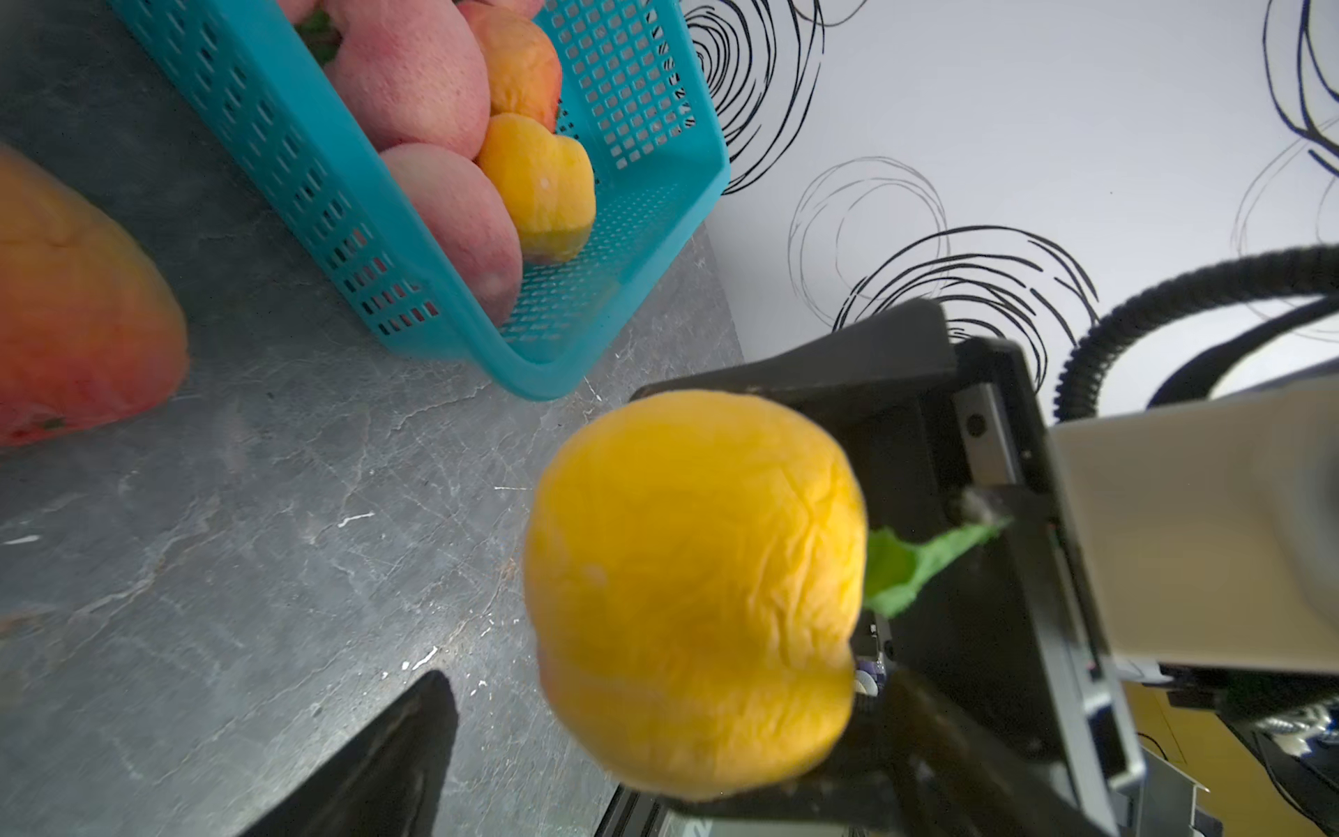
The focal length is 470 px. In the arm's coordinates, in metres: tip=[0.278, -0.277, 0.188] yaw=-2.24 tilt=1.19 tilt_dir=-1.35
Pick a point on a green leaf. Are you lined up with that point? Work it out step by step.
Green leaf: pixel (904, 565)
Going straight down, the gripper lands at: (665, 688)
Gap right in the image ≈ 0.008 m
Gap up in the image ≈ 0.022 m
Image right, in the arm's axes = (cos(yaw), sin(yaw)) = (cos(-2.24), sin(-2.24)) = (-0.620, -0.784)
Image up, in the arm's axes = (-sin(yaw), cos(yaw)) = (0.784, -0.620)
Move = gap right × image right + gap up × image up = 0.008 × (-0.620, -0.784) + 0.022 × (0.784, -0.620) = (0.012, -0.020) m
New position = tip + move = (0.278, -0.277) + (0.012, -0.020) = (0.290, -0.297) m
Distance to move = √(0.012² + (-0.020)²) = 0.023 m
Lined up (within 0.02 m)? 0.023 ≥ 0.02, so no
